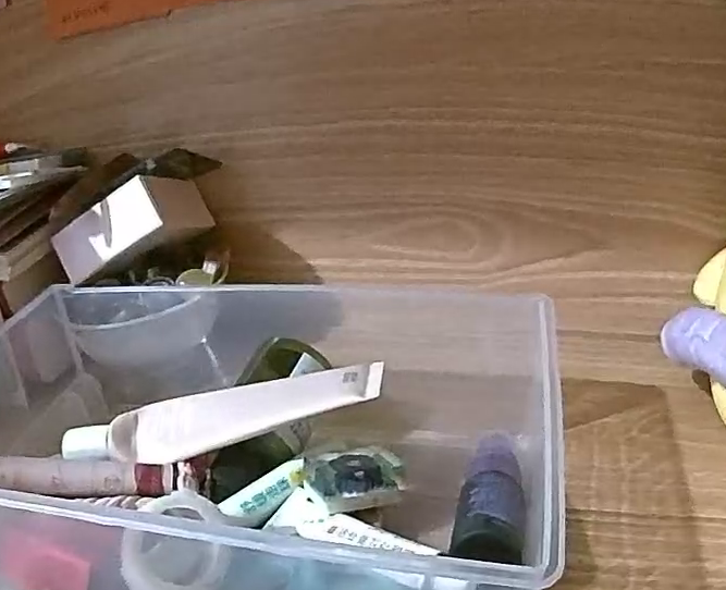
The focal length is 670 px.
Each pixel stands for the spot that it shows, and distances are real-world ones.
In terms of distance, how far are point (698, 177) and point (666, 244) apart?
4.5cm

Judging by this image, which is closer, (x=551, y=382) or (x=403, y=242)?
(x=551, y=382)

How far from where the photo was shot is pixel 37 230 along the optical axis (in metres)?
0.371

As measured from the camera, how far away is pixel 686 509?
0.864 ft

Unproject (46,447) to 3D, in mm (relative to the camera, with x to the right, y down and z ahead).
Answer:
(-163, 75, 313)

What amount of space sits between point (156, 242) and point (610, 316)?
274 mm

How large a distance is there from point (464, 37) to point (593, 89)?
2.96 inches

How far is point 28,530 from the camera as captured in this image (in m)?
0.189

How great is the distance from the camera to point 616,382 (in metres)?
0.357

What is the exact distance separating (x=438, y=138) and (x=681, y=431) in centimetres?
20.6

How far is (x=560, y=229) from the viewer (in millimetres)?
385

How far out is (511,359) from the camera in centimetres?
29.9

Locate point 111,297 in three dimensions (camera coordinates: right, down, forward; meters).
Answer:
(-0.130, -0.001, 0.334)

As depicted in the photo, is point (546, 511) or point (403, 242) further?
point (403, 242)

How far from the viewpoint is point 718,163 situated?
1.130 ft

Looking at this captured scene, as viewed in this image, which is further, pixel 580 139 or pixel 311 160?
pixel 311 160

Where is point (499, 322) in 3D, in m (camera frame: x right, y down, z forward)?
(0.060, 0.011, 0.294)

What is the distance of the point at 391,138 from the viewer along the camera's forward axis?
38.6cm

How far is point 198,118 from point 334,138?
8.6 centimetres

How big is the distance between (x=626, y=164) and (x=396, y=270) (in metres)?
0.155

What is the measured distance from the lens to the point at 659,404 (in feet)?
1.101

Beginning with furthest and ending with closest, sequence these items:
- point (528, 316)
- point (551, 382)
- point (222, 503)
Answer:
point (528, 316)
point (222, 503)
point (551, 382)

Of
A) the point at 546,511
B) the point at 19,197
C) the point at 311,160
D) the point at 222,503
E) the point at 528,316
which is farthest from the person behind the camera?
the point at 311,160
